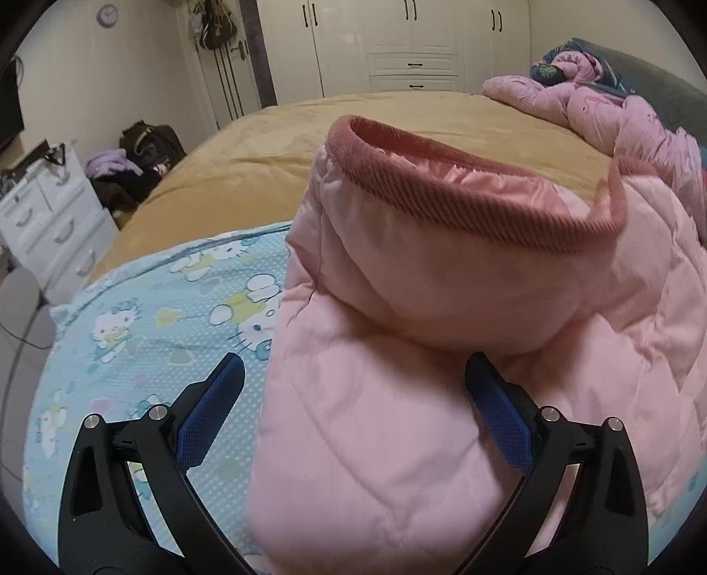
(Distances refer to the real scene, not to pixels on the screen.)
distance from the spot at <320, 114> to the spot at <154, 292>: 869 millimeters
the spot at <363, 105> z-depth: 933 millimeters
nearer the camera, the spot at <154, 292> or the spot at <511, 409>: The spot at <511, 409>
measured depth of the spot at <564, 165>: 474 millimeters
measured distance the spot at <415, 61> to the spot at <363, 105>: 1402 millimeters
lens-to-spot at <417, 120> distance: 714 millimeters
